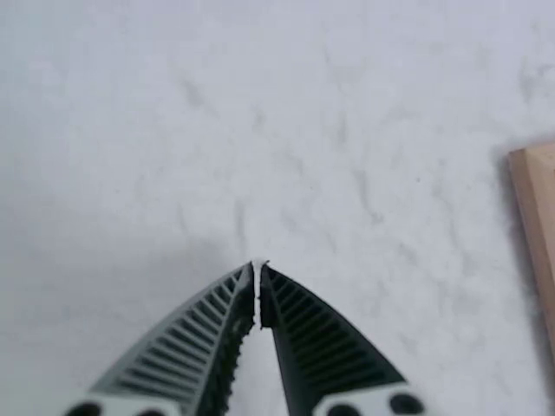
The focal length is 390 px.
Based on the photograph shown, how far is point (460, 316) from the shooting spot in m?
0.14

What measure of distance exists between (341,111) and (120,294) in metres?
0.10

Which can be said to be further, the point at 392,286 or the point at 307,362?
the point at 392,286

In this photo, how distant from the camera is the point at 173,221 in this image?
0.436ft

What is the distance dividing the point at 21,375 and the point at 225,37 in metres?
0.13

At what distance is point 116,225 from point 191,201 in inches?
1.02

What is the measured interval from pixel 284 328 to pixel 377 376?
0.97 inches

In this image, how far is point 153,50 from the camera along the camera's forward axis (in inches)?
5.24

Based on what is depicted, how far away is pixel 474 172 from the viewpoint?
140mm

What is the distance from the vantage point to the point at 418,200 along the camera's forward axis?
0.456 ft

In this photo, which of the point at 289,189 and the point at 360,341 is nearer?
the point at 360,341

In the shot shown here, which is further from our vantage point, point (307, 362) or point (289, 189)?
point (289, 189)

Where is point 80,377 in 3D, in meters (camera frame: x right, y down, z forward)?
(-0.066, 0.056, 0.131)

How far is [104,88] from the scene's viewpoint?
0.433ft

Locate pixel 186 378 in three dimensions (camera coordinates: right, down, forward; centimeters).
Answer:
(-1.9, 3.5, 8.1)

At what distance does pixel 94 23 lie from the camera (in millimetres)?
132

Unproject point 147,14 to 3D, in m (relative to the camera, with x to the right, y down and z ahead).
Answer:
(-0.044, -0.066, 0.133)

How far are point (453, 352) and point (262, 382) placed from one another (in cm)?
6.8

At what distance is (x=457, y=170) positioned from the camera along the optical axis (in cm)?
14.0

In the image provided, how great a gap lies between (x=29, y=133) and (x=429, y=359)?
0.16 metres

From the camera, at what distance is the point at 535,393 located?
0.14 m
